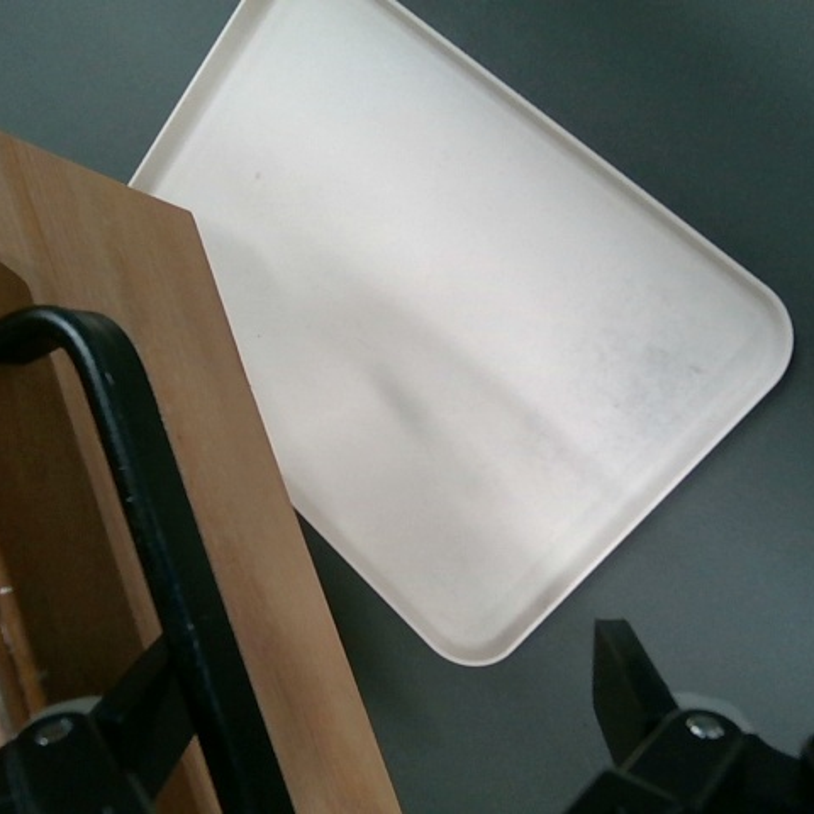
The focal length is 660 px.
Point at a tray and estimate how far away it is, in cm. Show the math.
Pixel: (497, 348)
Endpoints: (198, 73), (646, 513)
Span in the image = √((646 − 198)² + (513 − 73)²) = 628 px
Physical span ≈ 38.4 cm
Depth = focal length × physical span / span in the image = 660 × 38.4 / 628 = 40.4 cm
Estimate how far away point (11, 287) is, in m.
0.158
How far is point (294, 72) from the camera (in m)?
0.401
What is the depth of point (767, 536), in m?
0.337
